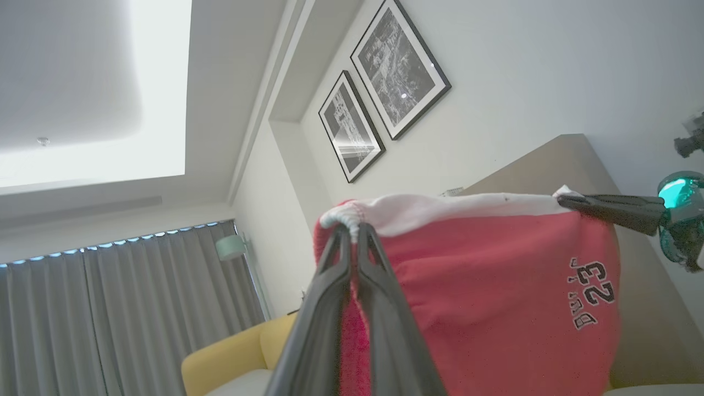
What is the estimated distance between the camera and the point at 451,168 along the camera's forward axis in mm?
1253

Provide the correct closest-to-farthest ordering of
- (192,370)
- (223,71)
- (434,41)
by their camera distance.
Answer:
(434,41) < (223,71) < (192,370)

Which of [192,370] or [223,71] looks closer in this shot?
[223,71]

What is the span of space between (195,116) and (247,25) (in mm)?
855

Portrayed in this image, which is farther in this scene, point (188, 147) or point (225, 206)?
point (225, 206)

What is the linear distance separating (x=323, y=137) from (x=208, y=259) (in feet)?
7.42

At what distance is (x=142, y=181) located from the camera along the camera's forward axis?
98.94 inches

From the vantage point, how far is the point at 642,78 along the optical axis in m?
0.73

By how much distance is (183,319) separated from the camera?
2.83 meters

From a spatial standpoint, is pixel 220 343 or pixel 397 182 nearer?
pixel 397 182

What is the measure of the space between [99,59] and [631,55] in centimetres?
235.3

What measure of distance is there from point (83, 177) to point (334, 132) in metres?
2.14

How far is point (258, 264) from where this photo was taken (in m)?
3.04

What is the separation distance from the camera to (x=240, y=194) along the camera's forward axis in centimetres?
310.3

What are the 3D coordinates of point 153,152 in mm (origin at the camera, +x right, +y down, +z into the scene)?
(-1679, -490, 2224)

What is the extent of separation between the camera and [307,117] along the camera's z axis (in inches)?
83.77

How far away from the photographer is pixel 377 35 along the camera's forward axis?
1397 millimetres

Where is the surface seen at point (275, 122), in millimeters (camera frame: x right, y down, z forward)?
(-611, -693, 2132)

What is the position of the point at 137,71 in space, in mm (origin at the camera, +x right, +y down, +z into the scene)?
(-1293, -838, 1563)

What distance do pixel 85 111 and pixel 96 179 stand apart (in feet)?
2.54

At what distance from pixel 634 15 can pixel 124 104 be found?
2.55m

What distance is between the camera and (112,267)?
272.0 cm

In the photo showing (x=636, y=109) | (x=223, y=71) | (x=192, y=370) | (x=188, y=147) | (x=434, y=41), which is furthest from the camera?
(x=188, y=147)
